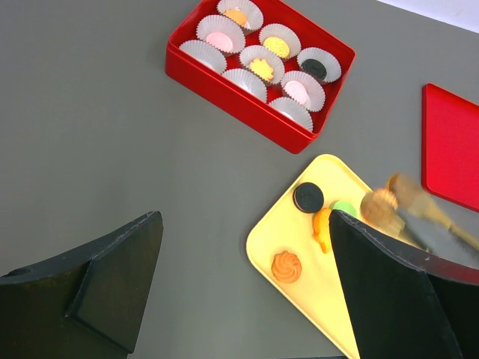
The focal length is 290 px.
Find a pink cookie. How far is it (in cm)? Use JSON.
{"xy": [217, 39], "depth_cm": 47.0}
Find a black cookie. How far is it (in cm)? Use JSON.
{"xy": [308, 197], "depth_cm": 42.6}
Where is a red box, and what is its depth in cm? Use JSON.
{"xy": [188, 71], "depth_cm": 40.8}
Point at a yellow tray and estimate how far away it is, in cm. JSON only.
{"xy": [285, 228], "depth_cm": 41.0}
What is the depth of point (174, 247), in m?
0.364
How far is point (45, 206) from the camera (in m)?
0.337
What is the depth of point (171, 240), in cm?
36.5
